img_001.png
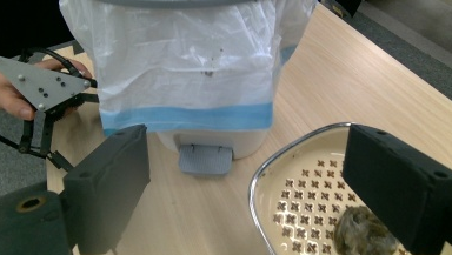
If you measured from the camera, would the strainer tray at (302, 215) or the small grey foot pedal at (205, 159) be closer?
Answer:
strainer tray
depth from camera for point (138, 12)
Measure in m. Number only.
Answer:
0.159
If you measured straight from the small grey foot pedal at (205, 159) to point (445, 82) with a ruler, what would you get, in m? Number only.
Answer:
1.548
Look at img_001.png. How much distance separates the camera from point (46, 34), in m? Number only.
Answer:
1.333
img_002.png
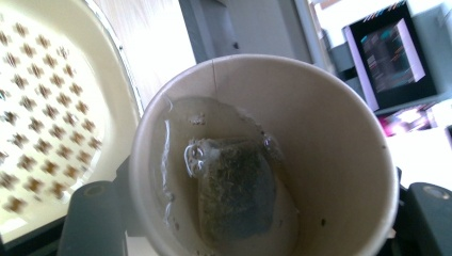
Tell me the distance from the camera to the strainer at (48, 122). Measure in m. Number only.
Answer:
0.135
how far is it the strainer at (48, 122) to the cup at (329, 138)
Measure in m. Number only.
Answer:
0.153
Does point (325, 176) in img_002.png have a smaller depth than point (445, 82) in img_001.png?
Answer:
Yes
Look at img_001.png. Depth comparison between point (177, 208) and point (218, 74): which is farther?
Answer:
point (177, 208)
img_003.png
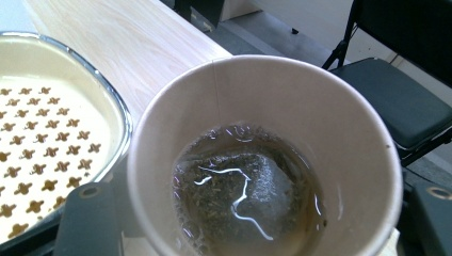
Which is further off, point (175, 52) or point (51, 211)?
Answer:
point (175, 52)
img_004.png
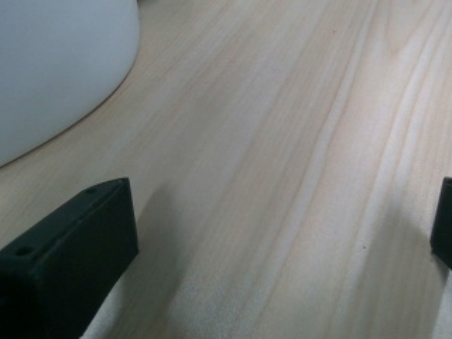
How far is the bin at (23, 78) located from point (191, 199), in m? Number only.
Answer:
0.063
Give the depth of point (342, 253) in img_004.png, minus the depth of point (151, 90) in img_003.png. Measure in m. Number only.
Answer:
-0.231
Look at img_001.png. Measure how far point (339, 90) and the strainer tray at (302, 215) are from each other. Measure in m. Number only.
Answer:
0.283
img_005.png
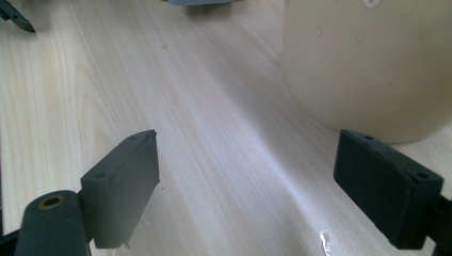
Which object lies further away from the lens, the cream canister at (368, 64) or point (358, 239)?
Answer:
point (358, 239)
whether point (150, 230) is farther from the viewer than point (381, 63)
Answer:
Yes
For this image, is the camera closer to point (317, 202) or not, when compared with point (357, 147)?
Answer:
No
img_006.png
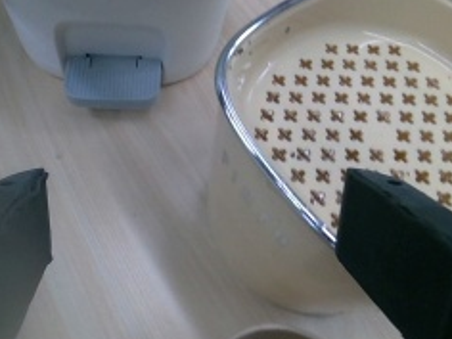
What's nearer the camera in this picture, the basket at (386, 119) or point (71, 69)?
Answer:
basket at (386, 119)
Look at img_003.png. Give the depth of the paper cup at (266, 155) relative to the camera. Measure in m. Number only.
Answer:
0.136
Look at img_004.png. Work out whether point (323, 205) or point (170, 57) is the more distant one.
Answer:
point (170, 57)
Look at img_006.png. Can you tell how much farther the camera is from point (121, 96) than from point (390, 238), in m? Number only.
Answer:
0.192
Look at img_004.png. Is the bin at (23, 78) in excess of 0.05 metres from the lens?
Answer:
Yes
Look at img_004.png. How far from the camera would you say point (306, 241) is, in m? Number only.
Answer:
0.096
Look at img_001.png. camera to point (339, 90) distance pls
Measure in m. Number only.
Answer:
0.429
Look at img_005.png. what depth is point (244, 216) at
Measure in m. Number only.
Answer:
0.142
